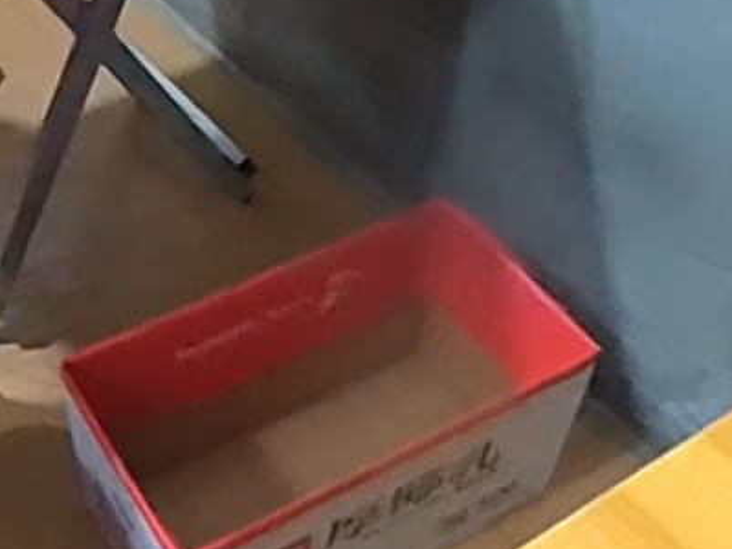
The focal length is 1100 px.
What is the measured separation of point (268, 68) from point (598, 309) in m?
0.576

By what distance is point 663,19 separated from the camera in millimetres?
833

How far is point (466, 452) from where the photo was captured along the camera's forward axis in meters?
0.859

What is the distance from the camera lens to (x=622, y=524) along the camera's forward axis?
424 millimetres

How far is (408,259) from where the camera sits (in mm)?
960

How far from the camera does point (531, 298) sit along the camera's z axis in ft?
2.876

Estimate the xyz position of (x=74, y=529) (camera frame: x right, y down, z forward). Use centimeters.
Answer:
(-27.9, 24.4, 101.6)

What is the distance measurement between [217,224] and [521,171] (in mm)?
407

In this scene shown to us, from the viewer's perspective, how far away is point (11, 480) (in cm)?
101.5

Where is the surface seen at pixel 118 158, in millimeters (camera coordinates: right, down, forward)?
(-282, -131, 1233)

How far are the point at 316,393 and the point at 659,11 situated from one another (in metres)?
0.412

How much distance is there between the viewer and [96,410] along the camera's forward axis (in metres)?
0.828

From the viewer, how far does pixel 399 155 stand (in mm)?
1346

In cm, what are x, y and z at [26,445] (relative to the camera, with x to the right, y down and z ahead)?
(-32.8, 16.5, 102.6)

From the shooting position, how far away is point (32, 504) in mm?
1014

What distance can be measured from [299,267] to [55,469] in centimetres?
32.6
